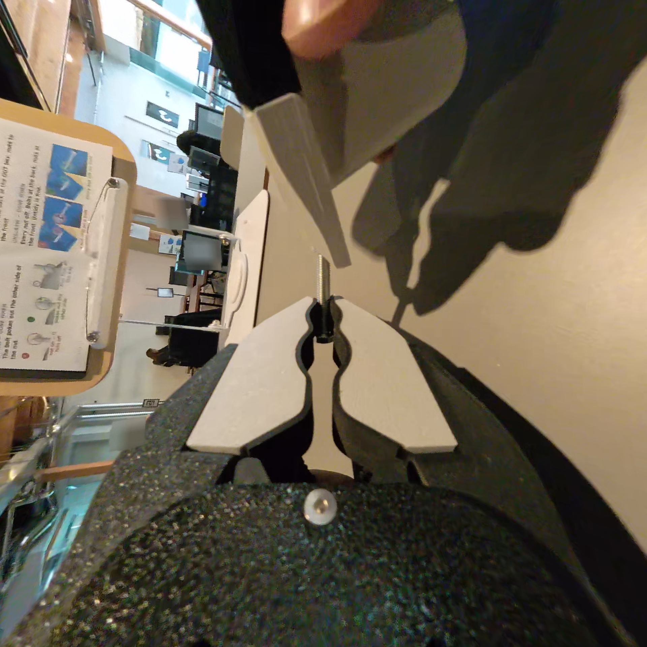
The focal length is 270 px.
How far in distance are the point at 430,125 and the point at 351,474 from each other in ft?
0.622

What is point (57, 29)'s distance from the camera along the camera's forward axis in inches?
185.13

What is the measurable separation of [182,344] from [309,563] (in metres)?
2.866

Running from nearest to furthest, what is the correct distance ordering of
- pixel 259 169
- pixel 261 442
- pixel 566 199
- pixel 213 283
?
pixel 261 442 < pixel 566 199 < pixel 259 169 < pixel 213 283

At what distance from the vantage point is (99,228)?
0.336 meters

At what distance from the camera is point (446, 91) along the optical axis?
74 mm

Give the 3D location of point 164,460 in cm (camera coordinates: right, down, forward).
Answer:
(-3.6, 3.1, 6.1)

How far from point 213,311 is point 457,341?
3.460 m

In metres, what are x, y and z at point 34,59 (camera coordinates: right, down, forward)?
(-4.872, -4.446, 4.577)

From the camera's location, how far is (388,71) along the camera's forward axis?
0.071 metres

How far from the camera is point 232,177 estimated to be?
228.6cm

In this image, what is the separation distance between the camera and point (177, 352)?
2596 mm

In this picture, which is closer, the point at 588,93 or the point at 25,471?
the point at 588,93

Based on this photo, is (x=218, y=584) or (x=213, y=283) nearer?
(x=218, y=584)

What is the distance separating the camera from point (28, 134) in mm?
316

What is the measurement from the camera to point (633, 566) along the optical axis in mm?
67

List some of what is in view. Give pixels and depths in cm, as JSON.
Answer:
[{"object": "instruction sheet", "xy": [53, 244], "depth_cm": 32.4}, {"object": "white board", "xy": [249, 252], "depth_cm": 36.7}]

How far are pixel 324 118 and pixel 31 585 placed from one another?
7802 millimetres
